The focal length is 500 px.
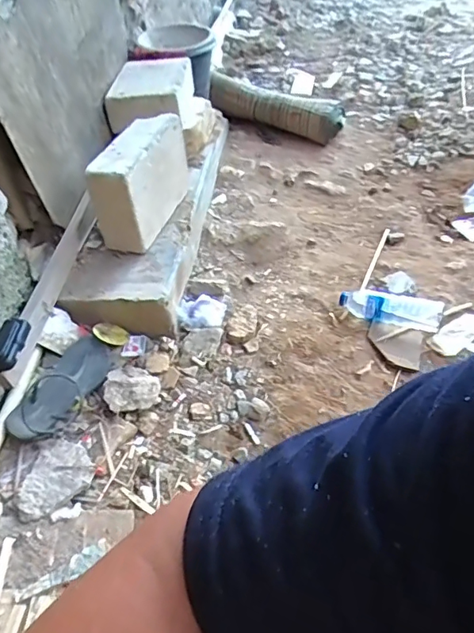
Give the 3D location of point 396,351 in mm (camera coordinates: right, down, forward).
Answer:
(323, 71, 1009)

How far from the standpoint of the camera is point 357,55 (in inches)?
86.22

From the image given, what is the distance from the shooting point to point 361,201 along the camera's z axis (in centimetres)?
142.2

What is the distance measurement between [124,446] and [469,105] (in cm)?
177.0

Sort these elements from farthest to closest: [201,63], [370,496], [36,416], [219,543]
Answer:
[201,63], [36,416], [219,543], [370,496]

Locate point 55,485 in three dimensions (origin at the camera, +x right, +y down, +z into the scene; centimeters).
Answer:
(-29.4, 27.3, 80.7)

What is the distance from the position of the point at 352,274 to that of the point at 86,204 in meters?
0.636

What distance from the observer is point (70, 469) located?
2.716 feet

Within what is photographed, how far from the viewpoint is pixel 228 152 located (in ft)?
5.334

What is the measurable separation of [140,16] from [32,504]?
1554mm

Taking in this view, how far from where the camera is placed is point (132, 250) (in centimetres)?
108.3

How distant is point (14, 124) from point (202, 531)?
0.916 metres

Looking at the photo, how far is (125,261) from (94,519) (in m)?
0.527

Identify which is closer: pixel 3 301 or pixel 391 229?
pixel 3 301

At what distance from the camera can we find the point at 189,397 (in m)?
0.955

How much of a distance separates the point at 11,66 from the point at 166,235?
42.9 cm

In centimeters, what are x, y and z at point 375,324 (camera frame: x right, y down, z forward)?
(28.8, 1.6, 104.2)

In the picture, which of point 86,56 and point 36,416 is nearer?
point 36,416

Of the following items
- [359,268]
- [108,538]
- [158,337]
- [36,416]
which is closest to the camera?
[108,538]

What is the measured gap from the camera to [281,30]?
2.451 metres

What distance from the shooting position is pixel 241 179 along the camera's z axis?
1485 mm

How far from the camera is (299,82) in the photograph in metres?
2.081

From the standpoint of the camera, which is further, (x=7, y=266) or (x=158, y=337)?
(x=158, y=337)
